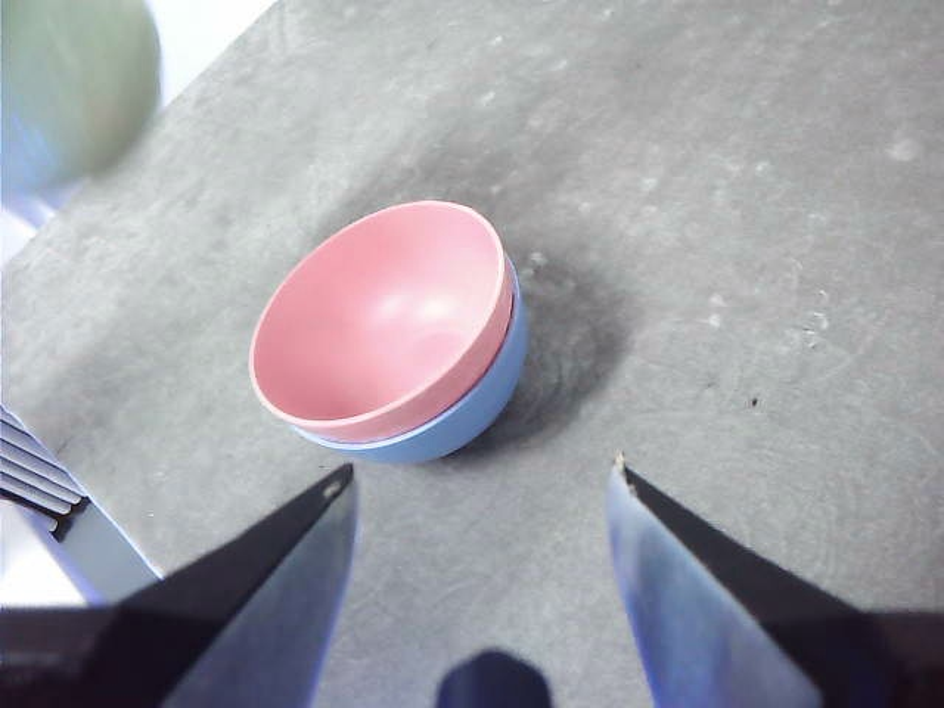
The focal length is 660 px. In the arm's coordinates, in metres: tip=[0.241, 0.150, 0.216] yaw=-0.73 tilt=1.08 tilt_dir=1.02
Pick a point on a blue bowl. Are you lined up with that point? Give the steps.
Blue bowl: at (460, 424)
Where the gripper would land if lowered straight down: (629, 701)
Gap right in the picture ≈ -0.053 m
Gap up in the picture ≈ 0.101 m
Picture right, in the arm's axes = (cos(yaw), sin(yaw)) = (cos(-0.73), sin(-0.73)) = (0.745, -0.667)
Picture up, in the arm's axes = (-sin(yaw), cos(yaw)) = (0.667, 0.745)
Move = gap right * picture right + gap up * picture up = -0.053 * (0.745, -0.667) + 0.101 * (0.667, 0.745) = (0.028, 0.111) m
New position = tip + move = (0.241, 0.150) + (0.028, 0.111) = (0.269, 0.261) m
Length of the move = sqrt(0.028^2 + 0.111^2) = 0.114 m
Lined up (within 0.02 m)? 0.114 >= 0.02, so no
